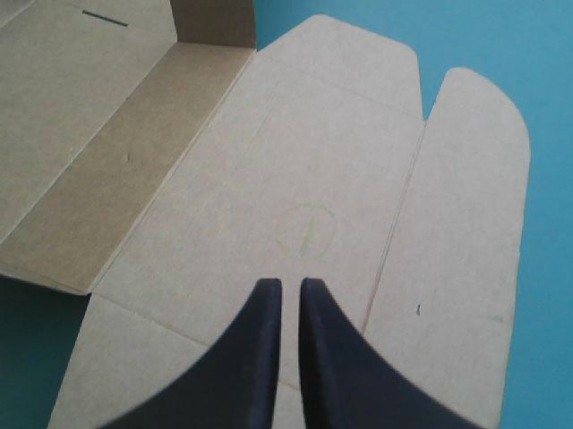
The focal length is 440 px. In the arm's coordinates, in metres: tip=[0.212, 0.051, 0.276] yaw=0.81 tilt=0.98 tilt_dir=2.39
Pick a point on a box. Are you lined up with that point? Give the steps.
Box: at (295, 178)
Spot straight below the gripper: (283, 423)
Offset right in the image ≈ 0.006 m
Offset up in the image ≈ 0.194 m
Image right, in the arm's axes = (cos(yaw), sin(yaw)) = (cos(0.81), sin(0.81)) = (0.689, 0.724)
Image up, in the arm's axes = (-sin(yaw), cos(yaw)) = (-0.724, 0.689)
Move = offset right × image right + offset up × image up = 0.006 × (0.689, 0.724) + 0.194 × (-0.724, 0.689) = (-0.136, 0.138) m
Target = tip + move = (0.212, 0.051) + (-0.136, 0.138) = (0.076, 0.189) m
Length of the move = √((-0.136)² + 0.138²) = 0.194 m
Lined up (within 0.02 m)? 0.194 ≥ 0.02, so no
